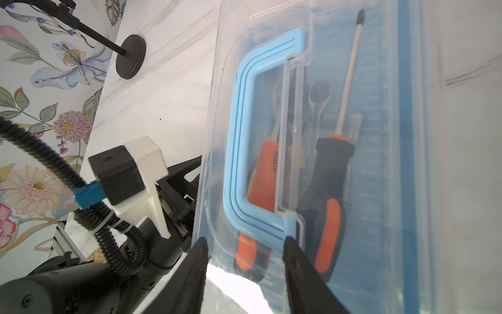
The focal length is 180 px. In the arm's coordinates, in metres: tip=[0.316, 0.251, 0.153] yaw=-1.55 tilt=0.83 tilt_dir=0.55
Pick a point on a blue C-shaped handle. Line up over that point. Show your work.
Blue C-shaped handle: pixel (269, 228)
Spot straight below the gripper: (258, 239)
Gap right in the picture ≈ 0.007 m
Gap up in the picture ≈ 0.007 m
Picture right, in the arm's axes = (cos(yaw), sin(yaw)) = (cos(-1.55), sin(-1.55)) = (0.021, -1.000)
Picture up, in the arm's axes = (-sin(yaw), cos(yaw)) = (1.000, 0.021)
Move = gap right × picture right + gap up × picture up = 0.007 × (0.021, -1.000) + 0.007 × (1.000, 0.021) = (0.007, -0.007) m
New position = tip + move = (0.316, 0.251) + (0.007, -0.007) = (0.323, 0.244) m
Length of the move = √(0.007² + (-0.007)²) = 0.010 m
Lined up already (within 0.02 m)? 0.010 < 0.02, so yes
